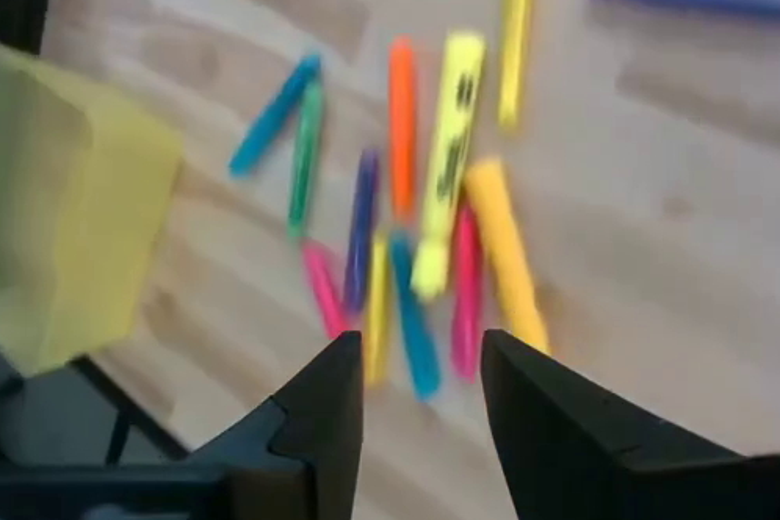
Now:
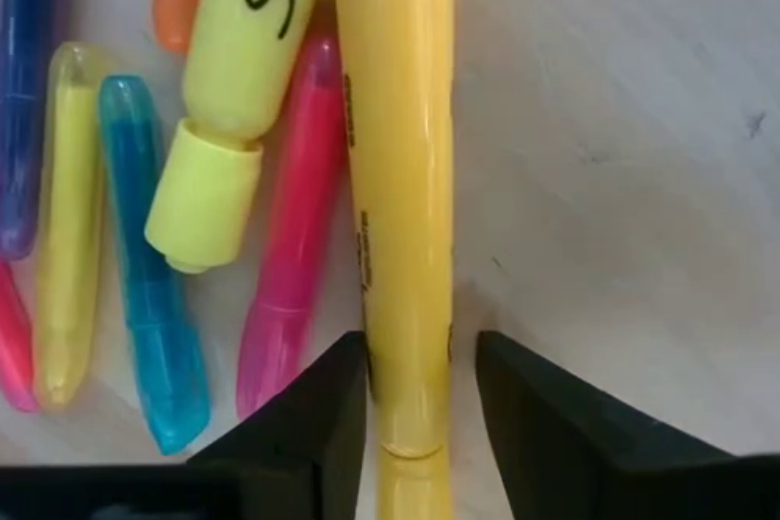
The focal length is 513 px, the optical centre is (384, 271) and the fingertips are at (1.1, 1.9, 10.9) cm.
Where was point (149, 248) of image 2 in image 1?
[410, 293]
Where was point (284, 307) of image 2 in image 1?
[468, 314]
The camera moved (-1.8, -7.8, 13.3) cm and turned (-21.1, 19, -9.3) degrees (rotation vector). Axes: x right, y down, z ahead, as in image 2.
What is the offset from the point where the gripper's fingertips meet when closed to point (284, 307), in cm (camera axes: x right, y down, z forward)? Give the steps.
Match in image 1: (468, 314)
Lens distortion: small
Corrected for the turn = (468, 314) rotated by (21.1, -19, 9.3) degrees = (303, 119)
Disparity in y = 119 − 307 = -188 px
Pixels from centre = 119 − 271 = -152 px
Depth = (focal length × move down − pixels from centre × move ahead) / disparity = (513 × (-7.8) − (-152) × 13.3) / (-188) = (-4001.4 − (-2021.6)) / (-188) = -1979.8 / (-188) = 10.5 cm
Right of the camera = (x − centre x) × depth / focal length = (284 − 384) × 10.5 / 513 = -2.0 cm
Down from the camera = (y − centre y) × depth / focal length = (307 − 271) × 10.5 / 513 = 0.7 cm
Offset = (right, down, depth) − fingertips = (-2.0, 0.7, 10.5) − (1.1, 1.9, 10.9) = (-3.1, -1.2, -0.4) cm
Between the fingers? maybe
